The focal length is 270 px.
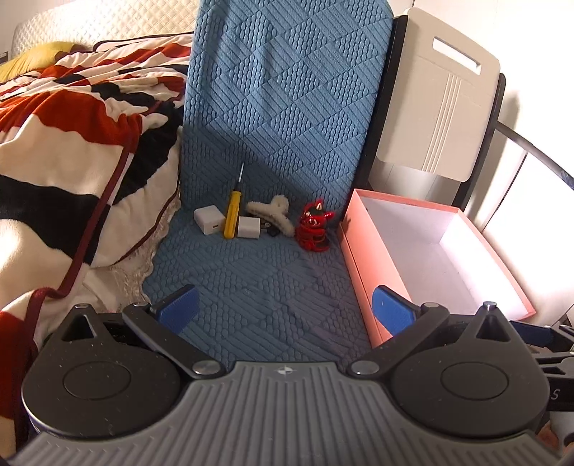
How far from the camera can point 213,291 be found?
0.402 metres

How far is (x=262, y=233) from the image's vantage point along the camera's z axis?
0.523m

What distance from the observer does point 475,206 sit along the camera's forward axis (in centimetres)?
62.4

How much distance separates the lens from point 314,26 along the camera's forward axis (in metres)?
0.345

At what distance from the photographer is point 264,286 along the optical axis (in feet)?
1.405

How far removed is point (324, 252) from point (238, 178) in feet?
0.714

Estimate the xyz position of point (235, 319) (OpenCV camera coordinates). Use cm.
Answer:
(-7.1, 13.3, 37.1)

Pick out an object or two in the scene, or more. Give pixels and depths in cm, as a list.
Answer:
- red figurine (313, 225): 49.4 cm
- yellow-handled screwdriver (233, 214): 48.8 cm

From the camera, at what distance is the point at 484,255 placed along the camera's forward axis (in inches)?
18.22

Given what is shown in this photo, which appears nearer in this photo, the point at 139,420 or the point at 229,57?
the point at 139,420

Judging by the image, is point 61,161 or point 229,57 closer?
point 61,161

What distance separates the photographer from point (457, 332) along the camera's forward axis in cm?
7.7

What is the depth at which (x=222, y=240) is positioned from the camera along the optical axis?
49.1cm

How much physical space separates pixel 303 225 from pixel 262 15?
38.6cm

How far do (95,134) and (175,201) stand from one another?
22.5 cm

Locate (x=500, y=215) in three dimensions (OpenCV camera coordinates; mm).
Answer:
(563, -31, 535)

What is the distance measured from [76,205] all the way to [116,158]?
9.6 centimetres

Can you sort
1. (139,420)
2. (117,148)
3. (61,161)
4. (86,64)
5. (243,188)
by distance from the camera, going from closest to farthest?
(139,420) → (61,161) → (117,148) → (243,188) → (86,64)
